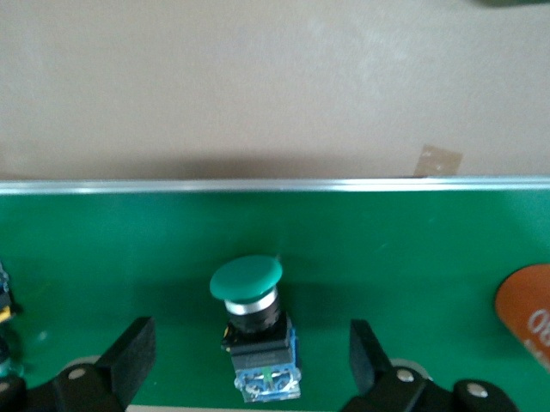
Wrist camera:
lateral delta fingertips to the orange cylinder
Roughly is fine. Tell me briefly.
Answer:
For the orange cylinder: 6 inches to the right.
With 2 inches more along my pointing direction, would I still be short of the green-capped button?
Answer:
No
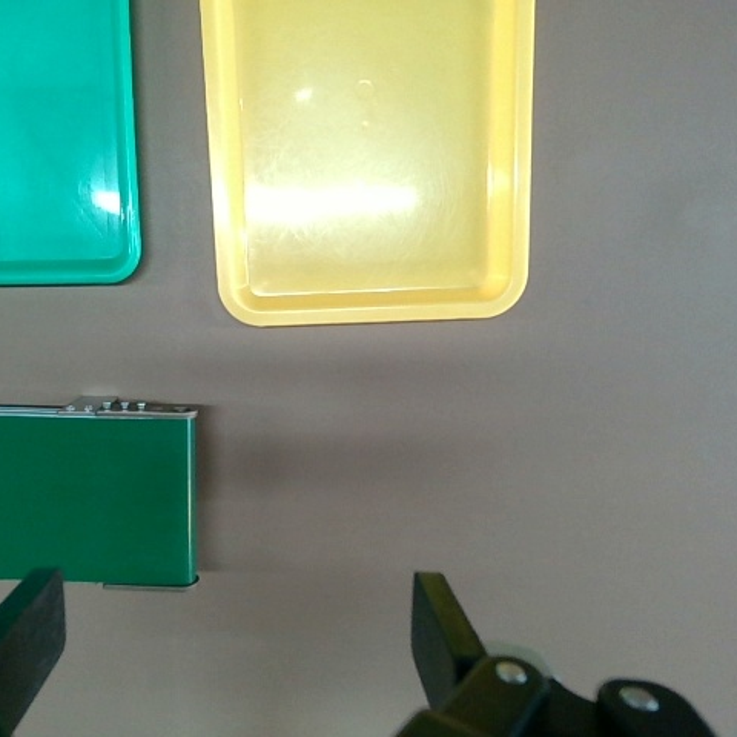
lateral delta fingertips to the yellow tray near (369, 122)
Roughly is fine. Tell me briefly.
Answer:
For the yellow tray: 3 inches to the right.
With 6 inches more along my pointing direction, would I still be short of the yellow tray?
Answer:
Yes
